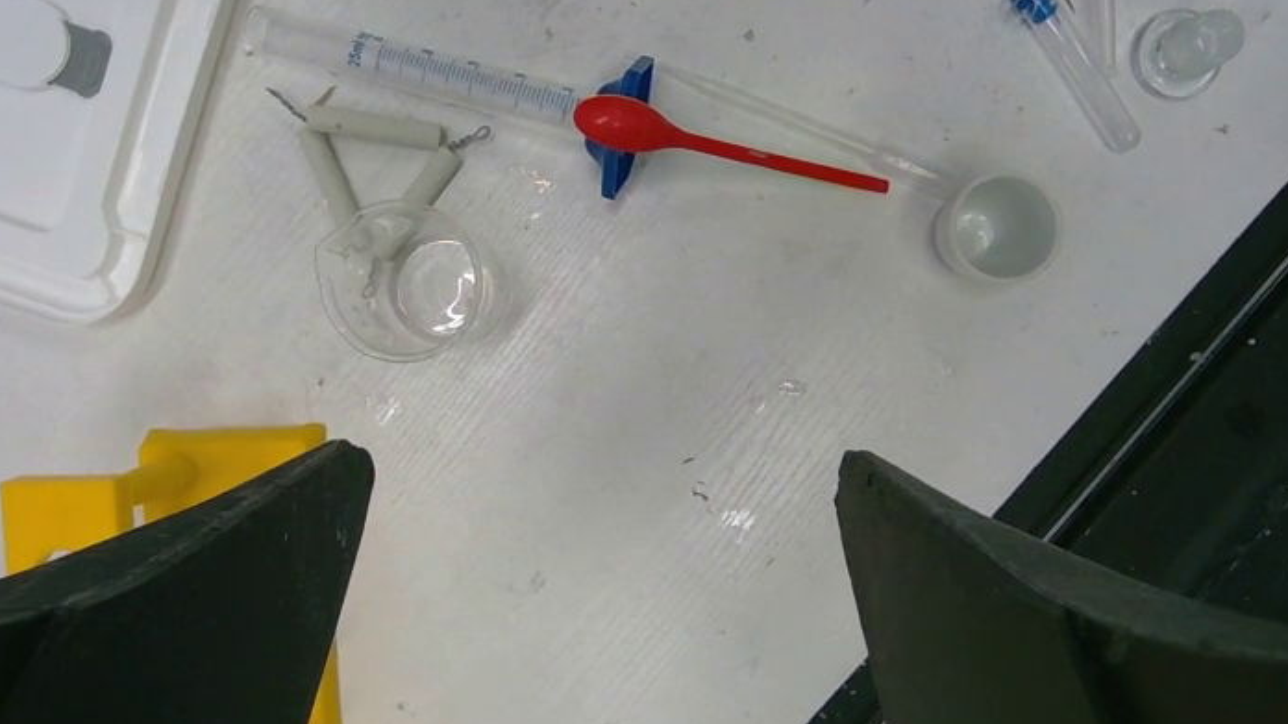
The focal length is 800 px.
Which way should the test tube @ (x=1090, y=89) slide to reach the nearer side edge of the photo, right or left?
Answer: right
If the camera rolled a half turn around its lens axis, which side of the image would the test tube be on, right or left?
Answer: left
